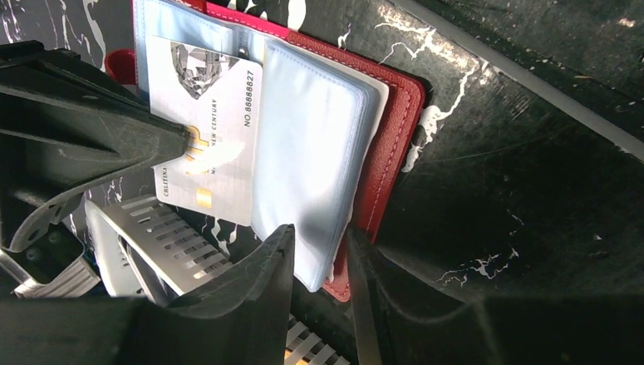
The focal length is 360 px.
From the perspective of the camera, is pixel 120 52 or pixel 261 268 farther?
pixel 120 52

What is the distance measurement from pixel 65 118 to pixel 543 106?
0.191 m

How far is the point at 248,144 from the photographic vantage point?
0.163 metres

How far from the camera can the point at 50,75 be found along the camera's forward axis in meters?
0.168

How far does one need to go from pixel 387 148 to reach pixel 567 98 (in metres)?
0.053

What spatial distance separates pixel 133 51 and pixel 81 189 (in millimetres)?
83

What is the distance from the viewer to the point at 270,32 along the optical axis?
14.0 centimetres

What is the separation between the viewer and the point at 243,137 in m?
0.163

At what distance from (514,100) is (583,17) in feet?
0.083

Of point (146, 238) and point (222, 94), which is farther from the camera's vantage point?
point (146, 238)

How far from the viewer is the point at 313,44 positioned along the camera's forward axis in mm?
129

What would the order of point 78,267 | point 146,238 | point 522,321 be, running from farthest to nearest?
1. point 78,267
2. point 146,238
3. point 522,321

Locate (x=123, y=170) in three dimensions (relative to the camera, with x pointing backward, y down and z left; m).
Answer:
(-0.175, -0.006, 0.097)

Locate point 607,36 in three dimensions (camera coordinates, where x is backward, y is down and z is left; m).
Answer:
(-0.091, -0.037, -0.073)

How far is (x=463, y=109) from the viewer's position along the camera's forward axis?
0.108 m

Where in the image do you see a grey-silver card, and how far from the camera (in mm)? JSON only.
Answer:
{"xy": [208, 130], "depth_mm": 166}

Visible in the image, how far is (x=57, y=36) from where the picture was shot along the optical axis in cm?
26.9

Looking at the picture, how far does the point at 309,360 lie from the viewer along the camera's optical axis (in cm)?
18.3
